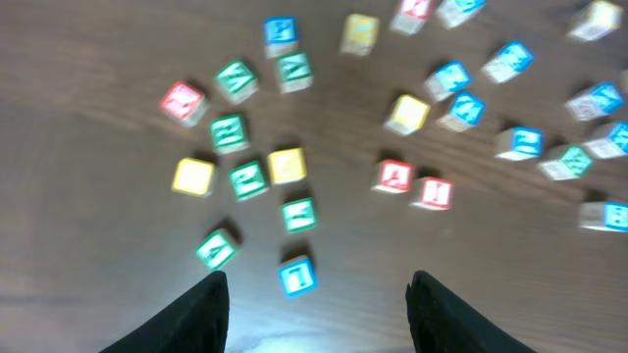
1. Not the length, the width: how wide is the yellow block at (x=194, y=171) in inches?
The true width of the yellow block at (x=194, y=171) is 1.3 inches.
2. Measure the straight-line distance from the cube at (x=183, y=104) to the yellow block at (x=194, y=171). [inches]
Measured point to point, the cube at (x=183, y=104) and the yellow block at (x=194, y=171) are 2.7 inches apart.
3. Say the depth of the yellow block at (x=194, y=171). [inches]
The distance between the camera and the yellow block at (x=194, y=171) comes out to 12.3 inches.
